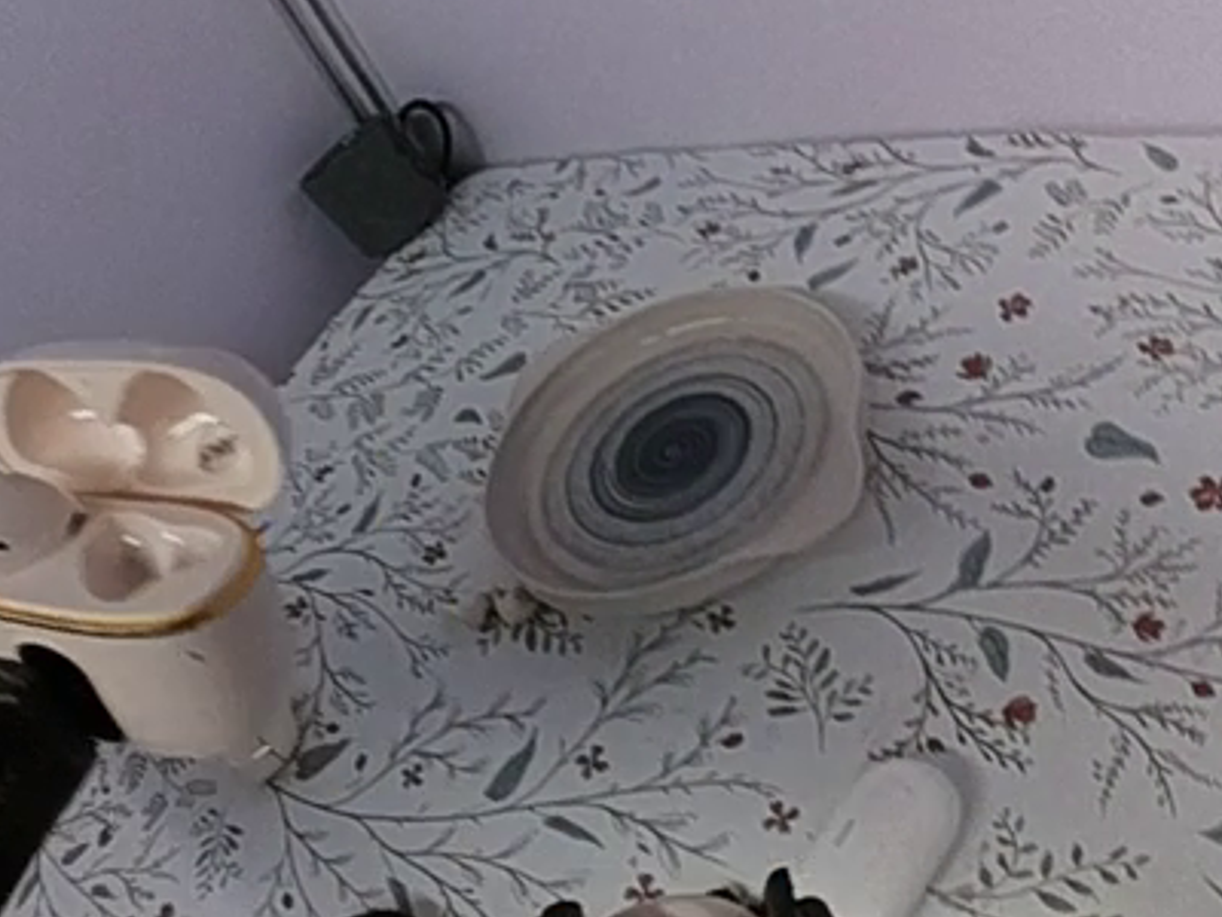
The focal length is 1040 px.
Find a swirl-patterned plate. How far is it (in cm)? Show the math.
Position in the image: (679, 447)
Endpoints: (489, 534), (859, 373)
Span in pixels = sqrt((859 - 489)^2 + (534 - 373)^2) = 404 px
Actual span: about 18.0 cm
Distance = focal length * actual span / span in pixels = 1040 * 18.0 / 404 = 46.3 cm
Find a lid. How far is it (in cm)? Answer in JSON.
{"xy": [90, 417], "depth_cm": 12.2}
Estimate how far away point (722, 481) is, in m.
0.445
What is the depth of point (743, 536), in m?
0.418
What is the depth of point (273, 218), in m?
0.779
